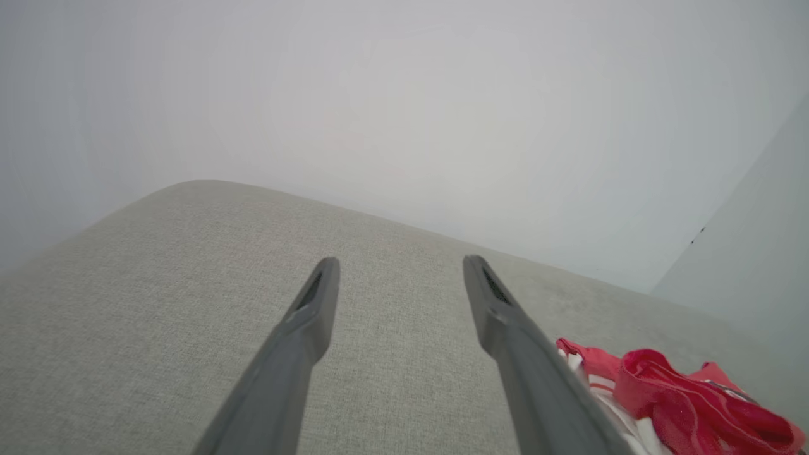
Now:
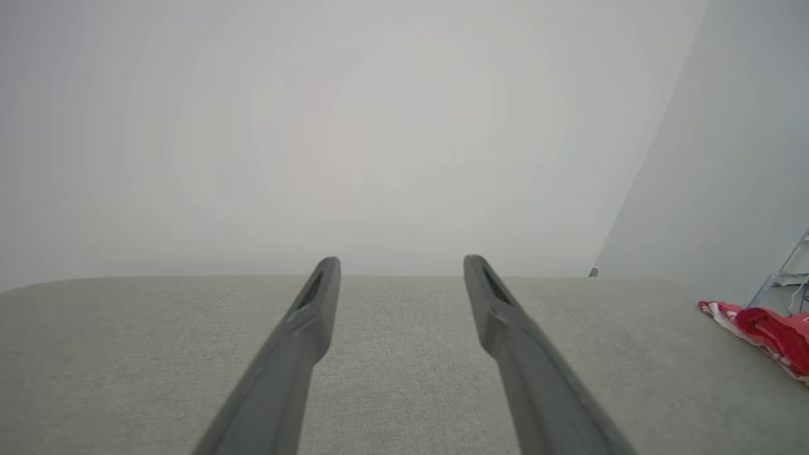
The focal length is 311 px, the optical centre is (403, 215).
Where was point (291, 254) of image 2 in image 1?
[388, 206]
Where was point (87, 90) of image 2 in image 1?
[284, 51]
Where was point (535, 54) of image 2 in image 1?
[635, 80]
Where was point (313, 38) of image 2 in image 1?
[452, 39]
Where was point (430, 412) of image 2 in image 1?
hidden
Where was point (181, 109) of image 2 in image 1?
[344, 76]
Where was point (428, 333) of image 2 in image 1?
[497, 276]
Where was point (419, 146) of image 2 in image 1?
[513, 141]
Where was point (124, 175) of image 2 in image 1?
[290, 117]
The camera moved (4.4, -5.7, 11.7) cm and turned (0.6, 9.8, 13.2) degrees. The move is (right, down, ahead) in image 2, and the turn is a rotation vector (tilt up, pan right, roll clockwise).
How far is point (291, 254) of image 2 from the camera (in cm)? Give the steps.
In image 1: (388, 206)
Lens distortion: small
With the camera's turn undone = (388, 206) rotated by (-0.6, -9.8, -13.2) degrees = (333, 219)
Disparity in x = 333 - 291 = 42 px
Pixels from centre = 333 - 403 = -70 px
Depth = (focal length * move right - pixels from centre * move ahead) / disparity = (311 * 4.4 - (-70) * 11.7) / 42 = (1368.4 - (-819)) / 42 = 2187.4 / 42 = 52.1 cm
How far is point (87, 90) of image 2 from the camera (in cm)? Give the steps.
In image 1: (284, 51)
Lens distortion: too large to triangulate
Depth ≈ 36.1 cm
